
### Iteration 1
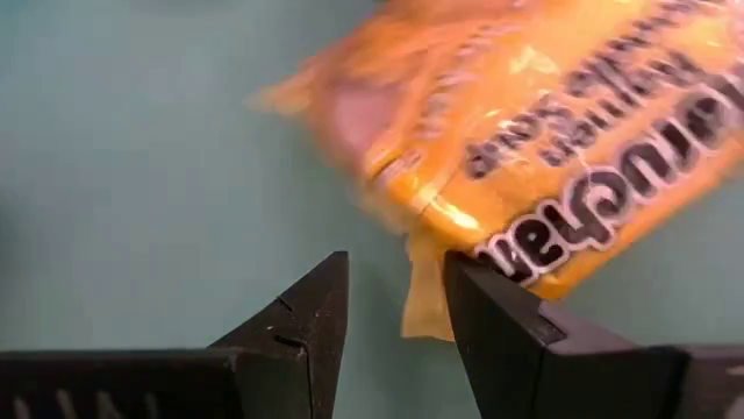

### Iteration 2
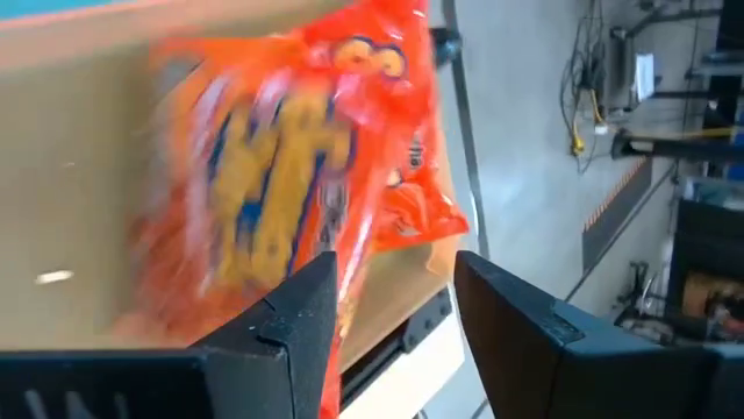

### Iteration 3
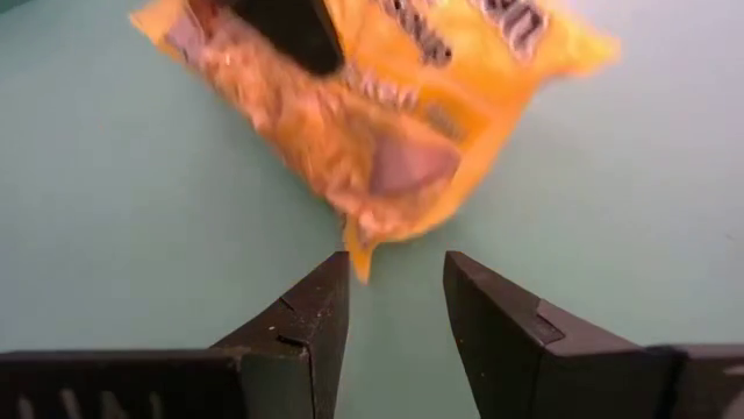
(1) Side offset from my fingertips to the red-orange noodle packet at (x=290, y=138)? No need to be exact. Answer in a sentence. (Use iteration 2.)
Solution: To line the gripper up with the red-orange noodle packet at (x=290, y=138), it needs to move 48 mm to the left.
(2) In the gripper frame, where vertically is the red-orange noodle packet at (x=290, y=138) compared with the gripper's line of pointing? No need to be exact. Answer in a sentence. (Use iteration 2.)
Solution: According to the wrist camera, the red-orange noodle packet at (x=290, y=138) sits relative to the claw's center line at 25 mm up.
